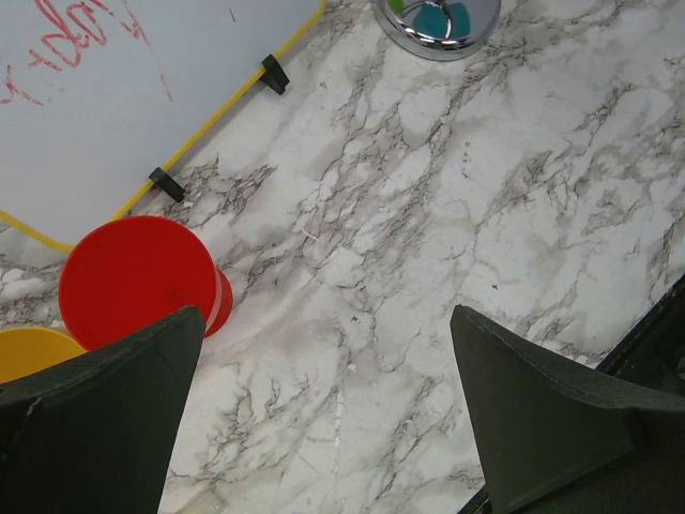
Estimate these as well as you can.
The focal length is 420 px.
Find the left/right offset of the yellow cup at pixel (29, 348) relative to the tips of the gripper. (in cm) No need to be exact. Left 17 centimeters
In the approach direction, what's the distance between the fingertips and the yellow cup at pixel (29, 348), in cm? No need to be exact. 3 centimeters
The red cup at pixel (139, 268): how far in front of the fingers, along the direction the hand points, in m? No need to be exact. 0.09 meters
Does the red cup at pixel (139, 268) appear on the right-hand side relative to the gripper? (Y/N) N
